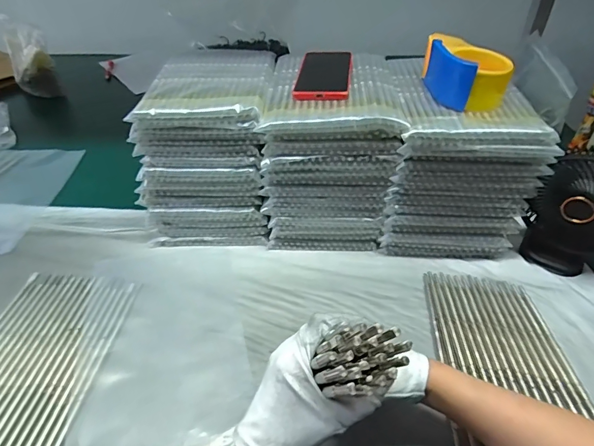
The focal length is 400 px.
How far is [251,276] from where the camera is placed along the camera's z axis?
60.4 centimetres

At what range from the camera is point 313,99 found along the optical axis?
21.72 inches

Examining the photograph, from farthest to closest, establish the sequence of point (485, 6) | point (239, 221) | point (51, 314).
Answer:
point (485, 6)
point (239, 221)
point (51, 314)

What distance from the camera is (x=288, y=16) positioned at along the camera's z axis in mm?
855

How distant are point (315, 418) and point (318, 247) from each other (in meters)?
0.384

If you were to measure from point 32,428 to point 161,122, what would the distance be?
1.240ft

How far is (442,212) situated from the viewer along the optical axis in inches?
22.47

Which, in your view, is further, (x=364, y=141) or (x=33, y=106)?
(x=33, y=106)

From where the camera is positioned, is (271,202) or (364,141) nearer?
(364,141)

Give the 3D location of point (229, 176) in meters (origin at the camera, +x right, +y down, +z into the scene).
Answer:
(-0.099, -0.068, 0.589)

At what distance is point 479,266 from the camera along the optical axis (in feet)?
2.004

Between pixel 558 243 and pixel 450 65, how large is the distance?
1.013 feet

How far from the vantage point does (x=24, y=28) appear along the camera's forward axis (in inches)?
41.28

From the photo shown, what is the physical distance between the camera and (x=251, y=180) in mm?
592

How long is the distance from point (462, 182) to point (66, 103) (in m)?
1.159

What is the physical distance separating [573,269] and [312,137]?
44.4 cm

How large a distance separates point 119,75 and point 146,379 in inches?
42.27

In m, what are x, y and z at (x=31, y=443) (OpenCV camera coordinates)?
(-0.268, 0.222, 0.407)

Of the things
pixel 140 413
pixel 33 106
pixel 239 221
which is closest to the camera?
pixel 140 413

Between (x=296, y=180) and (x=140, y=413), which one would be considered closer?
(x=140, y=413)

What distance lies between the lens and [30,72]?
3.513ft

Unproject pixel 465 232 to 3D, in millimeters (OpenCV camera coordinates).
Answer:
(248, 14, 595)

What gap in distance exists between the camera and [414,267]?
2.019 ft
